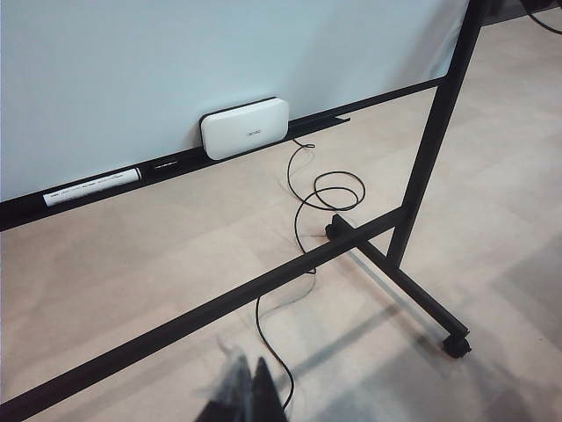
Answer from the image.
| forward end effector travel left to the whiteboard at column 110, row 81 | 38.3 centimetres |
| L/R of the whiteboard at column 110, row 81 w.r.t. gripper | left |
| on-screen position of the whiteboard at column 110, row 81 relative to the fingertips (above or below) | above |
